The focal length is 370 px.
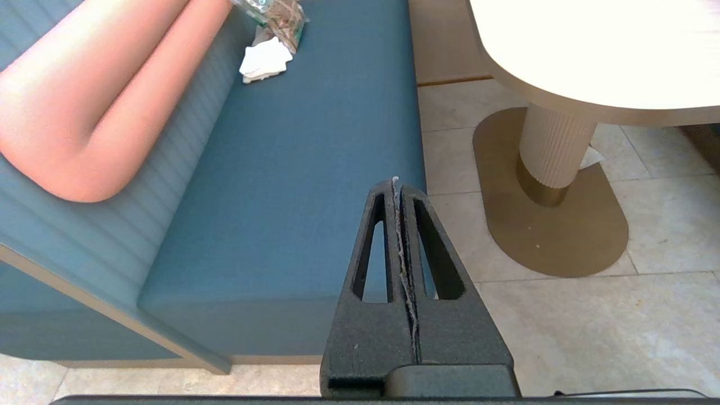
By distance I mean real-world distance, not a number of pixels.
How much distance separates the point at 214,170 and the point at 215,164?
2.2cm

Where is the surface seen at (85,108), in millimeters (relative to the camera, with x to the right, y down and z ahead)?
(-415, -152, 557)

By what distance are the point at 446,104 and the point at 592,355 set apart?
101.8 centimetres

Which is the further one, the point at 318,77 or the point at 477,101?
the point at 477,101

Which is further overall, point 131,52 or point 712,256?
point 712,256

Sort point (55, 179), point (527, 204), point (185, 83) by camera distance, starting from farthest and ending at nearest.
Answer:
1. point (527, 204)
2. point (185, 83)
3. point (55, 179)

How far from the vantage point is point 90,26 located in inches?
23.18

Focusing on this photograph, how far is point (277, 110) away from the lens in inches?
37.26

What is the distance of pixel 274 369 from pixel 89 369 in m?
0.608

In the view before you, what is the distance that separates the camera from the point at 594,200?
1106mm

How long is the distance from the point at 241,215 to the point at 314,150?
0.217m

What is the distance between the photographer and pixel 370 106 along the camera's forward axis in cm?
88.2

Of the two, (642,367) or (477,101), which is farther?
(477,101)

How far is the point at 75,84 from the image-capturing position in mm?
542

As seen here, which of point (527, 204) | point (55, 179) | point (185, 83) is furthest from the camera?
point (527, 204)

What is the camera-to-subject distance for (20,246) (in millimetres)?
534

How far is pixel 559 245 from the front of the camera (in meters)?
1.045

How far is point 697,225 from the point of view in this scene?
1.017m

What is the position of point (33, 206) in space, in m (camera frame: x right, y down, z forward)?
(-0.487, -0.003, 0.550)

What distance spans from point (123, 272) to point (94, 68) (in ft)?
1.203

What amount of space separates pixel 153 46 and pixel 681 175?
4.842 feet

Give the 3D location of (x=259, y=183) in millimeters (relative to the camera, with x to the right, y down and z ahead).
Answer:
(-216, -55, 801)

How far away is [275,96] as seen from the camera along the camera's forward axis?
0.987 m
